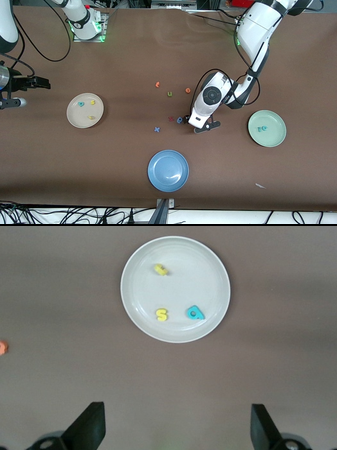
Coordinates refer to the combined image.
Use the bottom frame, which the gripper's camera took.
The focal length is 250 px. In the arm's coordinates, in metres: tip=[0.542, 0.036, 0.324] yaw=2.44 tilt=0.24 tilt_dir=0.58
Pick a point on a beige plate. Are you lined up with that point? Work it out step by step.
Beige plate: pixel (183, 286)
Going straight down, the gripper lands at: (200, 291)
Gap right in the image: about -0.033 m
Gap up in the image: about 0.010 m
Image right, in the arm's axes = (cos(yaw), sin(yaw)) = (cos(2.44), sin(2.44)) = (-0.764, 0.645)
Image up, in the arm's axes = (-sin(yaw), cos(yaw)) = (-0.645, -0.764)
Move = gap right * image right + gap up * image up = -0.033 * (-0.764, 0.645) + 0.010 * (-0.645, -0.764) = (0.019, -0.029) m
Target = tip + move = (0.542, 0.036) + (0.019, -0.029) = (0.561, 0.007) m
Distance to move = sqrt(0.019^2 + (-0.029)^2) = 0.035 m
Lined up (within 0.02 m)? 0.035 >= 0.02, so no
